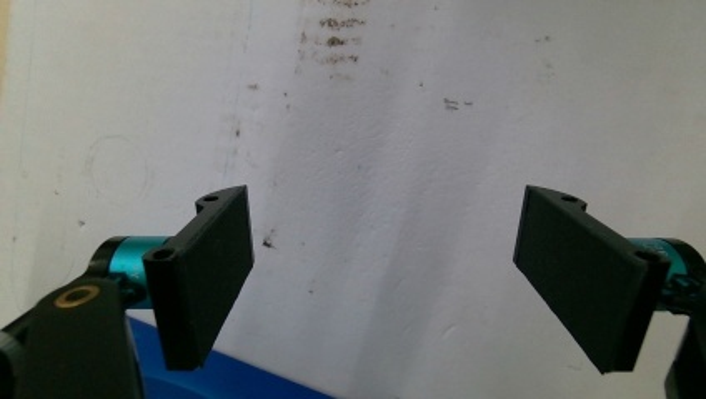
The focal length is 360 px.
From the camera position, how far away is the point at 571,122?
0.20 metres

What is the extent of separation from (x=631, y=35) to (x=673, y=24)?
19 mm

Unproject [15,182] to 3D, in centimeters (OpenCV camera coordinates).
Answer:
(-26.9, -1.4, 28.6)

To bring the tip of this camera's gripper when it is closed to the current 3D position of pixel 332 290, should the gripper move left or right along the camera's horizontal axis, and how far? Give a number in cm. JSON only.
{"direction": "left", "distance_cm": 2.3}

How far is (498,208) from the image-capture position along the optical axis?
0.21 m

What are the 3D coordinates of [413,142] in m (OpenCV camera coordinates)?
(0.036, -0.035, 0.217)

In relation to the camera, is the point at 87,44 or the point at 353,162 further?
the point at 87,44

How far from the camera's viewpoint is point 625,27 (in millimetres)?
190

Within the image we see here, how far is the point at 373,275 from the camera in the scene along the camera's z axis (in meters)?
0.23

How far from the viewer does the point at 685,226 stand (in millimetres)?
190

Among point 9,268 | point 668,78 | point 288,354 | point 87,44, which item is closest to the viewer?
point 668,78

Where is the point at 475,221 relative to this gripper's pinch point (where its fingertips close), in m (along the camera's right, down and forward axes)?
(0.062, 0.006, 0.099)

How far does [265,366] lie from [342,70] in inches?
8.00

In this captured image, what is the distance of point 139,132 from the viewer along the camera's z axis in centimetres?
25.9

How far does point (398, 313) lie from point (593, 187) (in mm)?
133

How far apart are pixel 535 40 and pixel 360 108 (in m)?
0.10

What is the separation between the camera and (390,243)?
8.81 inches

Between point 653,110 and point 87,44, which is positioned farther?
point 87,44

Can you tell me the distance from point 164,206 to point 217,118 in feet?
0.25

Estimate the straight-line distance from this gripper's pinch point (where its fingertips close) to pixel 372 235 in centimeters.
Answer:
11.3

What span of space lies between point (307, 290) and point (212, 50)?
173 millimetres

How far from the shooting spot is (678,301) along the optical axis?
0.213ft

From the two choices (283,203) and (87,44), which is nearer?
(283,203)

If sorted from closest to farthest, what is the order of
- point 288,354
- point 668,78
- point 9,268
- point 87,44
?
1. point 668,78
2. point 288,354
3. point 87,44
4. point 9,268

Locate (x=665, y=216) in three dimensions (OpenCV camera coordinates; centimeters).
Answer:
(16.7, 0.9, 19.2)

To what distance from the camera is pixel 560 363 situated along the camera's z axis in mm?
207

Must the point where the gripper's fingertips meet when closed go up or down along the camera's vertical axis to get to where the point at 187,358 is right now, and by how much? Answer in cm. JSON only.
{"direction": "down", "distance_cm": 2.5}
